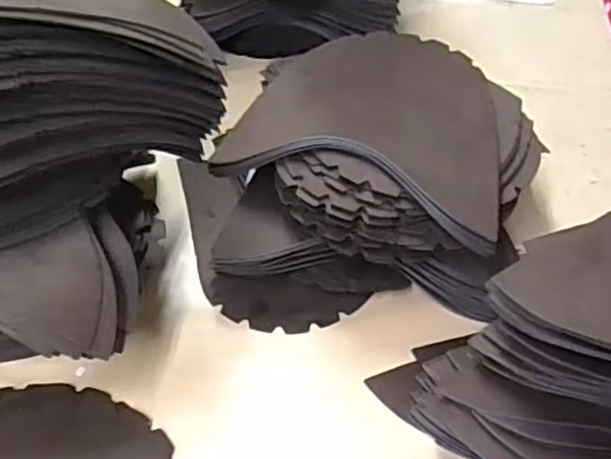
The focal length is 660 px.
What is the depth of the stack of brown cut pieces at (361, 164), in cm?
58.8
